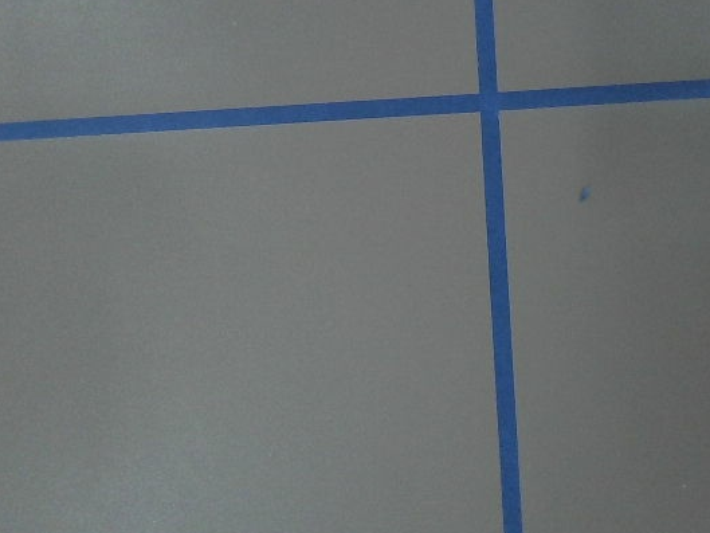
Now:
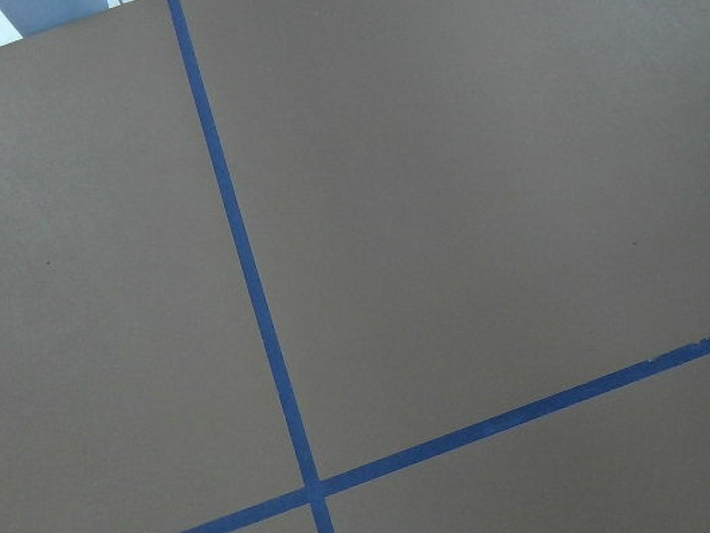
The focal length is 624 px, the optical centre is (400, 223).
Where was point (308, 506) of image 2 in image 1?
[477, 114]
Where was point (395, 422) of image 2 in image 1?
[601, 55]
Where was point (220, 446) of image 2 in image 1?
[387, 25]
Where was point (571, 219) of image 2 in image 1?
out of view
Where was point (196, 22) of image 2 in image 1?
out of view
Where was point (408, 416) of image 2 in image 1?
[619, 53]
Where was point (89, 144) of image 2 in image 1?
out of view
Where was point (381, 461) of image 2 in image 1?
[573, 93]
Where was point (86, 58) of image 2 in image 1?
out of view
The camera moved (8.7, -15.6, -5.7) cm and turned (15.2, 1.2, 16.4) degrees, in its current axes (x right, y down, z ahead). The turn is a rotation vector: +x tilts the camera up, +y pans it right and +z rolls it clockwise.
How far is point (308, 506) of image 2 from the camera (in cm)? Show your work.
Match in image 1: (477, 114)
Lens distortion: small
Corrected for the turn = (477, 114) rotated by (-15.2, -1.2, -16.4) degrees = (453, 263)
Parallax in y = 263 - 506 = -243 px
Pixels from centre = 263 - 223 = 40 px
Depth = (focal length * move down - pixels from centre * move ahead) / parallax = (624 * (-15.6) - 40 * (-5.7)) / (-243) = (-9734.4 - (-228)) / (-243) = -9506.4 / (-243) = 39.1 cm
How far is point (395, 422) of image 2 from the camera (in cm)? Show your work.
Match in image 1: (601, 55)
Lens distortion: small
Corrected for the turn = (601, 55) rotated by (-15.2, -1.2, -16.4) degrees = (548, 178)
Parallax in y = 178 - 422 = -244 px
Pixels from centre = 178 - 223 = -45 px
Depth = (focal length * move down - pixels from centre * move ahead) / parallax = (624 * (-15.6) - (-45) * (-5.7)) / (-244) = (-9734.4 - 256.5) / (-244) = -9990.9 / (-244) = 40.9 cm
